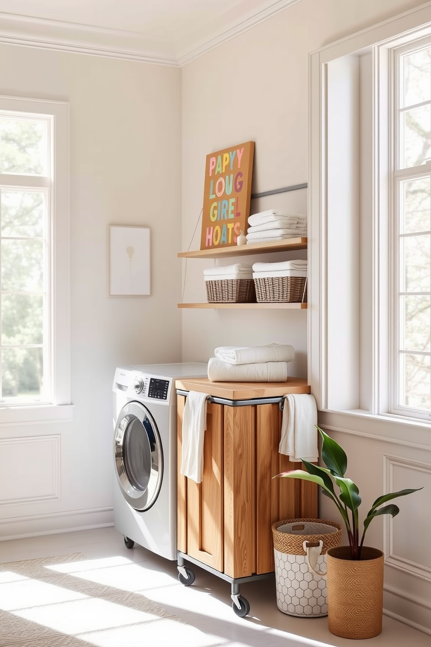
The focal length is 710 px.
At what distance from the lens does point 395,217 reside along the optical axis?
116 inches

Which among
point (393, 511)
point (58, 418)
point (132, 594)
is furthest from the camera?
point (58, 418)

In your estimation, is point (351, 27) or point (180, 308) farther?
point (180, 308)

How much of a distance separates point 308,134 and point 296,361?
1051mm

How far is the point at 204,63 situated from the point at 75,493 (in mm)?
2623

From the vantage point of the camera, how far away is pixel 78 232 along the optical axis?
13.5ft

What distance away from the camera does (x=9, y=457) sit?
3.92 metres

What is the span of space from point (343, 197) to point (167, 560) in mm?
2016

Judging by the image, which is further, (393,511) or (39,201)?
(39,201)

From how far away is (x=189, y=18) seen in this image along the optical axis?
3898mm

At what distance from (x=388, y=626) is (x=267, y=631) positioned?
466mm

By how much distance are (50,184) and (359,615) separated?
2.81 metres

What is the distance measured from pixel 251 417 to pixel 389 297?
2.54 feet

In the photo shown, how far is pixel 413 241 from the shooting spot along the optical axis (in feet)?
9.38

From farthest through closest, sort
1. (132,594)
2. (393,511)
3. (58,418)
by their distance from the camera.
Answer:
(58,418) > (132,594) > (393,511)

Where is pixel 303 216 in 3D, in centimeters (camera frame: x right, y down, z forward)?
(40, -49, 322)

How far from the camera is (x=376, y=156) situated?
2955 millimetres

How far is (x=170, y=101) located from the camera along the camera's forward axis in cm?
439

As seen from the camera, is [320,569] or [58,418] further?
[58,418]

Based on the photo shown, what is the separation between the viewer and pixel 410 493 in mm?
2576

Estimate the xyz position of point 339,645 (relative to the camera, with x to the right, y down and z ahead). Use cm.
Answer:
(45, 117, 256)

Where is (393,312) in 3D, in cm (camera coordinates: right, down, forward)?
(75, -5, 296)

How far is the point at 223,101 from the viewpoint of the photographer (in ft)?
13.0
